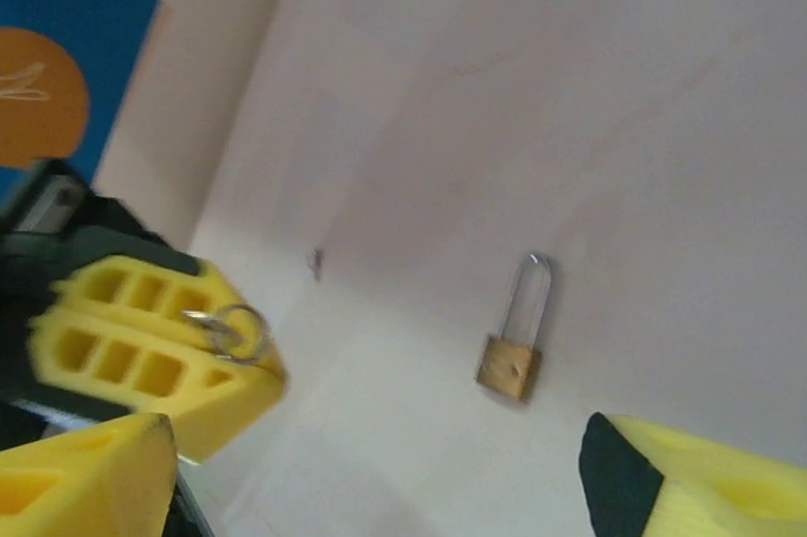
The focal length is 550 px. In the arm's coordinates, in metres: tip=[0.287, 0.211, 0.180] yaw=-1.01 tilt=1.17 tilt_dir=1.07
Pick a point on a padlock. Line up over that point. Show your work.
Padlock: at (508, 365)
Spot straight below the gripper: (738, 484)
Error right in the image ≈ -0.084 m
Error up in the image ≈ 0.058 m
Image right, in the arm's axes = (cos(yaw), sin(yaw)) = (cos(-1.01), sin(-1.01)) = (0.532, -0.847)
Image up, in the arm's axes = (-sin(yaw), cos(yaw)) = (0.847, 0.532)
Move = error right × image right + error up × image up = -0.084 × (0.532, -0.847) + 0.058 × (0.847, 0.532) = (0.004, 0.102) m
Goal = tip + move = (0.287, 0.211) + (0.004, 0.102) = (0.291, 0.313) m
Length of the move = √(0.004² + 0.102²) = 0.102 m
Lined up before moving (within 0.02 m)? 0.102 ≥ 0.02, so no
